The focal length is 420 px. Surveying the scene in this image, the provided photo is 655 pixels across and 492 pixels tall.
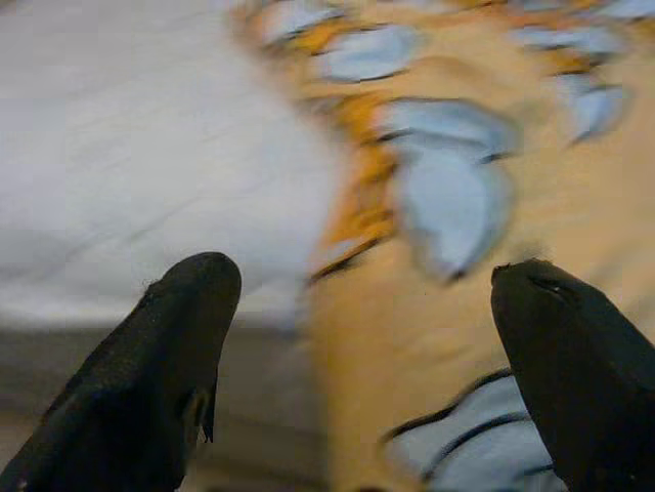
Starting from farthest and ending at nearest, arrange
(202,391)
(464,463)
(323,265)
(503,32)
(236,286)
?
(503,32), (323,265), (464,463), (236,286), (202,391)

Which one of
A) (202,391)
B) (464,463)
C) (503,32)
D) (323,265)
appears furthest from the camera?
(503,32)

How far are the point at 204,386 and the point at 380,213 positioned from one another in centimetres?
29.5

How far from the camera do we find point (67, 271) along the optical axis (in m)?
0.481

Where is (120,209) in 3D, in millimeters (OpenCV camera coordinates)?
(-242, -42, 473)

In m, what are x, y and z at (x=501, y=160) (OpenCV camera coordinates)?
(0.138, -0.070, 0.335)

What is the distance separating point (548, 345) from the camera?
78 mm

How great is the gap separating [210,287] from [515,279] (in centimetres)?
6.5

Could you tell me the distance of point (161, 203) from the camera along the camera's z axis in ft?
1.525

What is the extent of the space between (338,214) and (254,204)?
0.319 ft

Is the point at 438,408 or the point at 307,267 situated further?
the point at 307,267

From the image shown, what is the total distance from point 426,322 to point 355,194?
0.145m

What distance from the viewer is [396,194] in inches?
13.76

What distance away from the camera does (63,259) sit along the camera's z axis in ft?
1.585

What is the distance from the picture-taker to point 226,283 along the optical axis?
0.302 ft

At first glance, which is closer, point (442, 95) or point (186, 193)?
point (442, 95)

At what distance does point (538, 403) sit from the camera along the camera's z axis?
80 mm

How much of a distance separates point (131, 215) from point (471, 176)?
365 mm

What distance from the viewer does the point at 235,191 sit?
1.482ft

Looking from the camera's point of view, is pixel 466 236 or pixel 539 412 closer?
pixel 539 412

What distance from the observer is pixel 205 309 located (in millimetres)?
78

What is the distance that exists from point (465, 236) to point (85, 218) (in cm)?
42.3

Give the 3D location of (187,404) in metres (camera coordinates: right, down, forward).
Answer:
(-0.024, 0.026, 0.069)
